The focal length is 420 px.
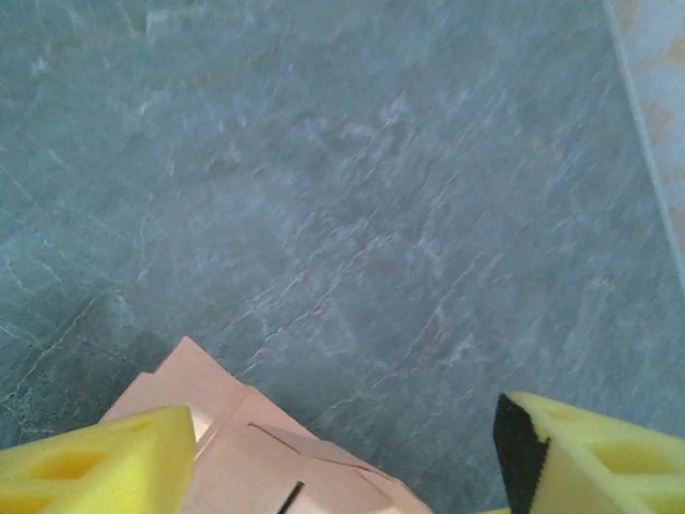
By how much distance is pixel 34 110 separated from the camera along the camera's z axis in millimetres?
161

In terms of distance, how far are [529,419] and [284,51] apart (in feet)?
0.700

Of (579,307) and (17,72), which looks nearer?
(17,72)

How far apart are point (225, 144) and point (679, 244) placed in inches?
23.24

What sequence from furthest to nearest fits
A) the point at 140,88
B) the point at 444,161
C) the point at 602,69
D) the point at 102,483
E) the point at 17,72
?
the point at 602,69 → the point at 444,161 → the point at 140,88 → the point at 17,72 → the point at 102,483

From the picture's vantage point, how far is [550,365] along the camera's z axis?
1.048 ft

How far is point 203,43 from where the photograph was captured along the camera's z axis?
200 mm

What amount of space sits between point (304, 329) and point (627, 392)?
33.6cm

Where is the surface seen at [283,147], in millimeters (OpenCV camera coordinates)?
(-28, -57, 217)

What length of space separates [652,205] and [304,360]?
44.1 centimetres

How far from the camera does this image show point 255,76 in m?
0.213

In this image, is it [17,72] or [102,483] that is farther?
[17,72]

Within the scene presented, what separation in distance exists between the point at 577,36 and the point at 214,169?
1.281ft

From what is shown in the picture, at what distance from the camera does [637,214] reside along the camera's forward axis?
1.395 feet

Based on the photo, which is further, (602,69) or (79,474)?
(602,69)

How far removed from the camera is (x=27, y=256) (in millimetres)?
155

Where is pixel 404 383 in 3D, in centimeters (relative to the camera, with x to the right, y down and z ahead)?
(3.8, 7.3, 24.2)

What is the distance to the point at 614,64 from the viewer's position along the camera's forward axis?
435 mm

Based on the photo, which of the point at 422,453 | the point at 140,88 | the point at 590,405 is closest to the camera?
the point at 140,88

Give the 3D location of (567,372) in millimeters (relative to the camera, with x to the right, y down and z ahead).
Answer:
(183, 90, 331)

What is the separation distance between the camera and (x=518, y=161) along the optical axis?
326 millimetres

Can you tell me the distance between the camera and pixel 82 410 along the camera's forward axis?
0.159m

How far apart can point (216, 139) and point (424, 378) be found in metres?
0.176
